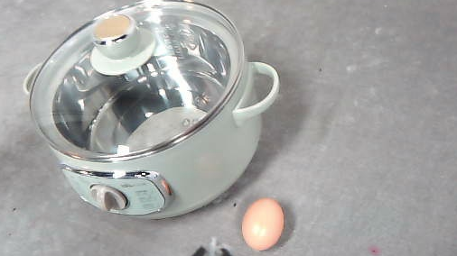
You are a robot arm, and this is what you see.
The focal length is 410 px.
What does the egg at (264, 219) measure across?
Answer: ~1.7 inches
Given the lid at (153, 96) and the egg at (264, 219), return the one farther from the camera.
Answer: the lid
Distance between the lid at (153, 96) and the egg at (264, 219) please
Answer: ~9.1 inches
